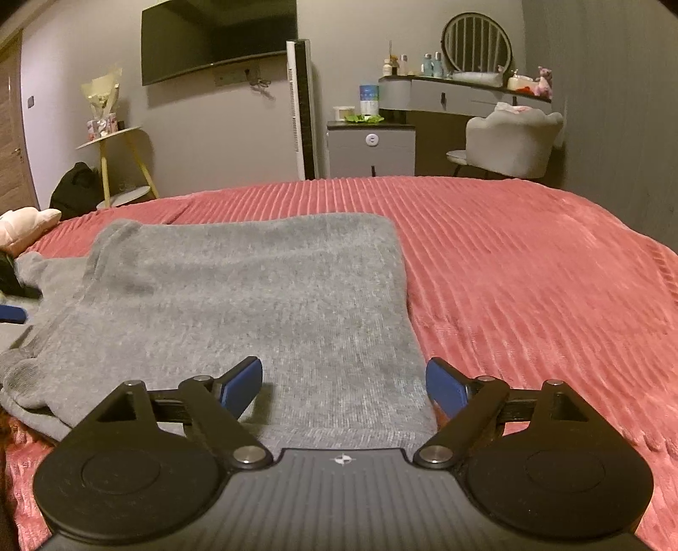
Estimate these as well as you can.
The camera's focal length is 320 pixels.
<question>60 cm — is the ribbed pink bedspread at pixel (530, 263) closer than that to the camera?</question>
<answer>Yes</answer>
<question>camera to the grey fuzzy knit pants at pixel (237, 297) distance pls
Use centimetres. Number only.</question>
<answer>25.4</answer>
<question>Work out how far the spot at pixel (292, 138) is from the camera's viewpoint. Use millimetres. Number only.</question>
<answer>1792</answer>
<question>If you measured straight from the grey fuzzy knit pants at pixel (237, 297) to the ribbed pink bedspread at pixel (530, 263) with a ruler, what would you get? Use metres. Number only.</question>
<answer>0.299</answer>
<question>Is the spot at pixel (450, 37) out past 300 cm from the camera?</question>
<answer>No</answer>
